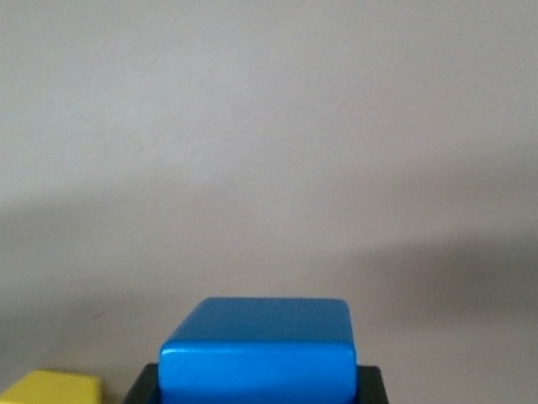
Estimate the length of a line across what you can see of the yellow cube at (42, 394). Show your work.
True size ~ 6.1 cm
Opposite edges: (4, 392), (101, 399)
Size in the image = sqrt((101 - 4)**2 + (399 - 392)**2) = 97 px
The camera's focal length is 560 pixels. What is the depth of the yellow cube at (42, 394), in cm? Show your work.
Depth = focal length * true size / size in the image = 560 * 6.1 / 97 = 35.2 cm
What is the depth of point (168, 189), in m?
0.37
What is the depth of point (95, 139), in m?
0.37
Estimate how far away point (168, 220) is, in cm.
37.0
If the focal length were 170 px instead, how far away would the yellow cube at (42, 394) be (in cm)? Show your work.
Depth = focal length * true size / size in the image = 170 * 6.1 / 97 = 10.7 cm
